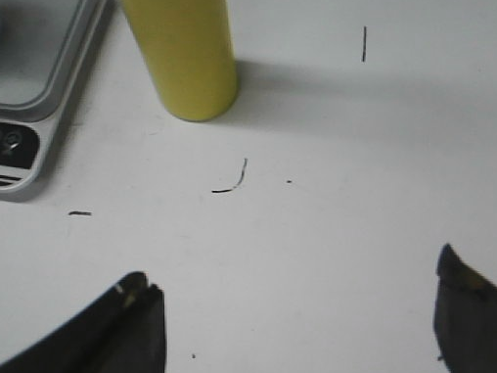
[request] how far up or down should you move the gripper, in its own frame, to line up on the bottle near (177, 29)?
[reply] up 0.049 metres
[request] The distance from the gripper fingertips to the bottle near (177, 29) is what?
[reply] 0.211 metres
